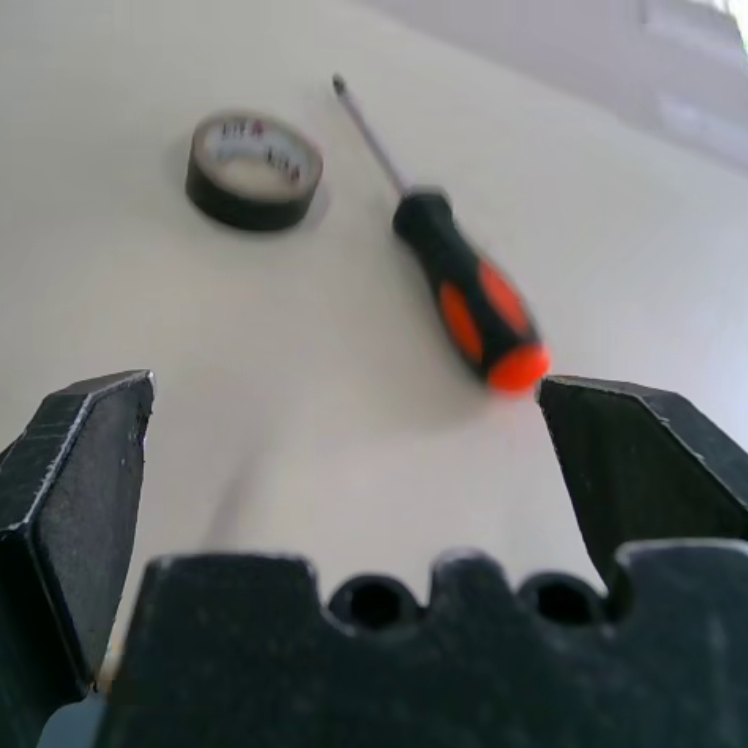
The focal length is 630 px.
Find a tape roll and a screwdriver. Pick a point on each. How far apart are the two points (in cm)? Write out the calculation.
Tape roll: pixel (256, 171), depth ≈ 23.7 cm
Screwdriver: pixel (488, 321), depth ≈ 21.4 cm
Offset in the image plane ≈ 10.1 cm
Depth offset = 23.7 - 21.4 = 2.3 cm
Distance = sqrt(offset in the image plane^2 + depth offset^2) = sqrt(10.1^2 + 2.3^2) = 10.4 cm
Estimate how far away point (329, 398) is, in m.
0.194
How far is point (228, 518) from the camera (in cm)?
15.9
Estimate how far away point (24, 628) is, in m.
0.062
